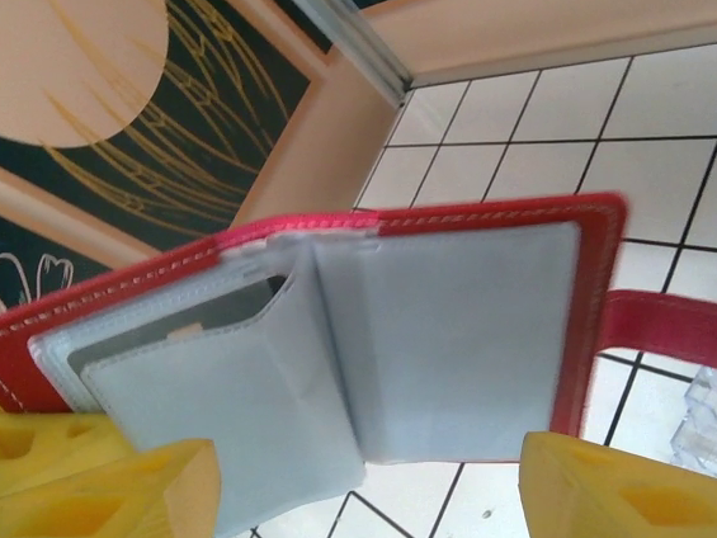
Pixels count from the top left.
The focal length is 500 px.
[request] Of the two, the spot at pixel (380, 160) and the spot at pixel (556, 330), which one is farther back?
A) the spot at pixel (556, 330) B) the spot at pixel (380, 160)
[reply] B) the spot at pixel (380, 160)
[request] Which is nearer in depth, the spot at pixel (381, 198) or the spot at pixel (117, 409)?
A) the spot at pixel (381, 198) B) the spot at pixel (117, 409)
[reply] B) the spot at pixel (117, 409)
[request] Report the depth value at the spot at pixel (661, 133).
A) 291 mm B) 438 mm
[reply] B) 438 mm
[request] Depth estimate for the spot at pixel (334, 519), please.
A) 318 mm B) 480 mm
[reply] B) 480 mm
